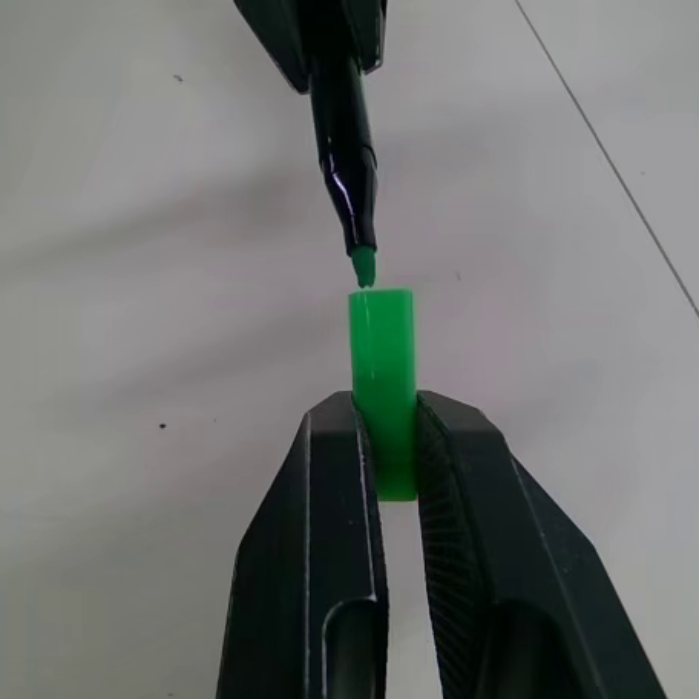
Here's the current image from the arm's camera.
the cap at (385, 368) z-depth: 3.7in
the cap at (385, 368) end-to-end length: 1.3in
